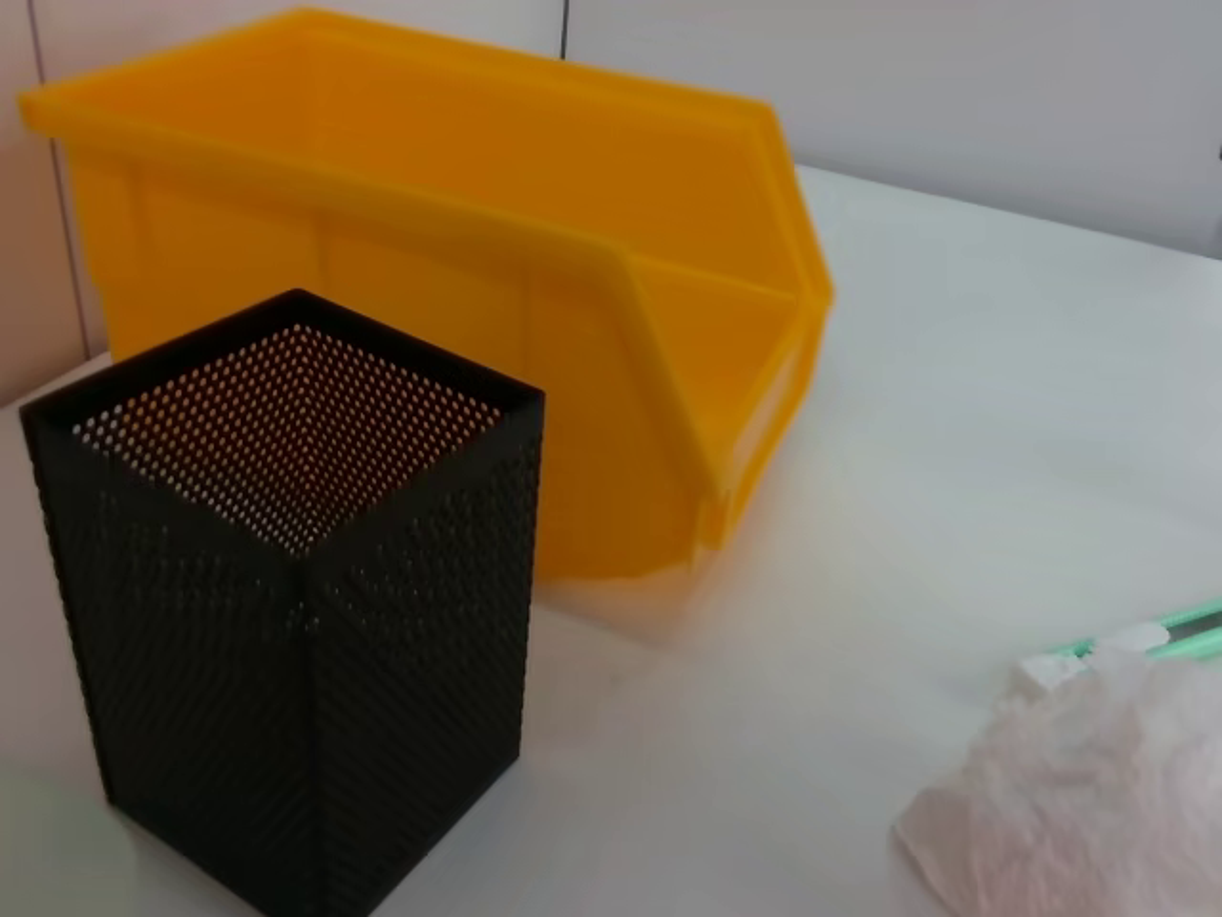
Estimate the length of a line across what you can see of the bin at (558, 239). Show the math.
True span ~ 23.8 cm
Edges: (80, 220), (811, 373)
Span in pixels = sqrt((811 - 80)**2 + (373 - 220)**2) = 747 px
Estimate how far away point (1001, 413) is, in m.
0.470
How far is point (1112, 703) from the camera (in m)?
0.268
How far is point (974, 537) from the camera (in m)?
0.397
